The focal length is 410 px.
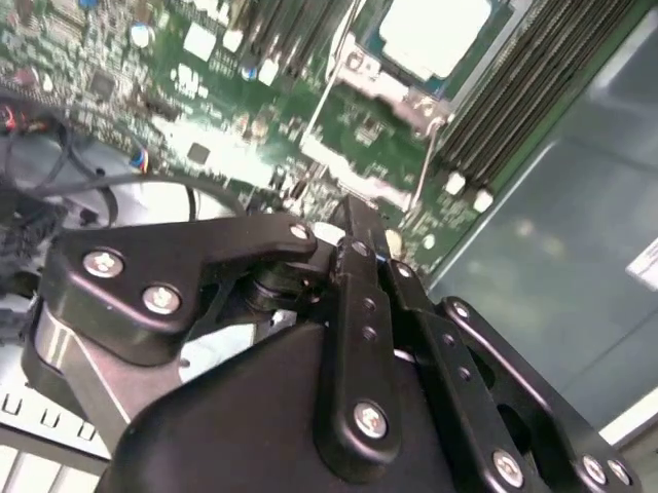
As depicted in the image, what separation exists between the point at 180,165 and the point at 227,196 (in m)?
0.035

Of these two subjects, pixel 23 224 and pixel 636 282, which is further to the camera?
pixel 23 224

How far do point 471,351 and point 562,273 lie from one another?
0.314 ft

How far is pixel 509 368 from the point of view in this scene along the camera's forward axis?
103mm

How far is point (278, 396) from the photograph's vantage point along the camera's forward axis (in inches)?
2.63

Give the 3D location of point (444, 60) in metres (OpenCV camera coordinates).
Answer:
(0.060, -0.094, 0.206)

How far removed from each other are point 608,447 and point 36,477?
0.417 meters

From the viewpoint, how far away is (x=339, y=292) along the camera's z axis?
9.4 cm

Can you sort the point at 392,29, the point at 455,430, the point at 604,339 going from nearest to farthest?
1. the point at 455,430
2. the point at 604,339
3. the point at 392,29

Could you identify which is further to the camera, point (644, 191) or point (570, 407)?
point (644, 191)

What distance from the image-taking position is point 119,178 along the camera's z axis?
22.4cm

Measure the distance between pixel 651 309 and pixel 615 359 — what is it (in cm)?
2.1

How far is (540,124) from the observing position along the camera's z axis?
0.229m

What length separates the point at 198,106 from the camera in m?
0.221

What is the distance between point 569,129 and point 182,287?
8.94 inches

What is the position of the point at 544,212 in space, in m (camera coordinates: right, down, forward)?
(0.111, -0.017, 0.207)

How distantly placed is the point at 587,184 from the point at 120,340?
0.671 ft

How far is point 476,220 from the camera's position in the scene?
25.6 cm

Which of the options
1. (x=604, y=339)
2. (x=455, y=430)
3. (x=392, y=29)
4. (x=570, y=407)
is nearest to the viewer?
(x=455, y=430)

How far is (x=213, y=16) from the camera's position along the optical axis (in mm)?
203

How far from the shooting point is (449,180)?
22.7cm

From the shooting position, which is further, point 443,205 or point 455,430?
point 443,205

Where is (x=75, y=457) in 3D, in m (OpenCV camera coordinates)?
(-0.138, 0.117, 0.221)
